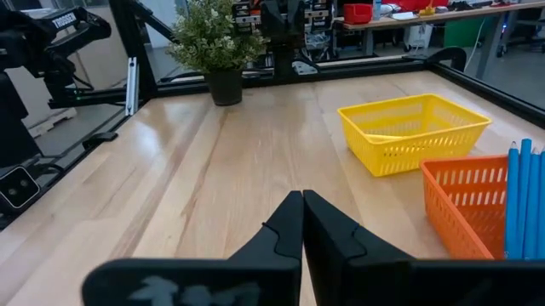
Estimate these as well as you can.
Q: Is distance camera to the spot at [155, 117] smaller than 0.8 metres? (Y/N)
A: Y
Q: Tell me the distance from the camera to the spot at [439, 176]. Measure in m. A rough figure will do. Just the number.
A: 0.26
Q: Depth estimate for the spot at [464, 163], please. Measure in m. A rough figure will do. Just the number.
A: 0.26
